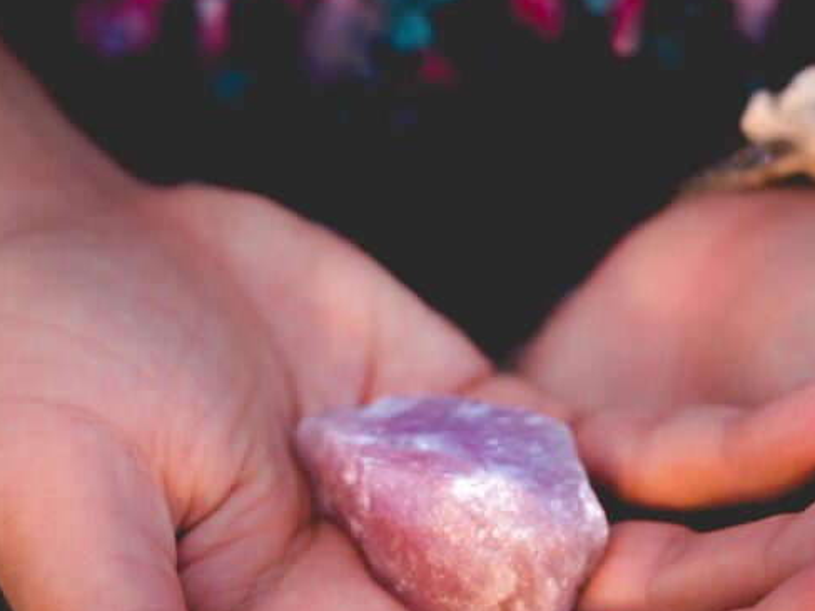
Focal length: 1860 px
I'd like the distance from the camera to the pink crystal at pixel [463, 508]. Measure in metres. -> 0.274 metres
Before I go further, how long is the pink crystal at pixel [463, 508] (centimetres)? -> 4.7 centimetres
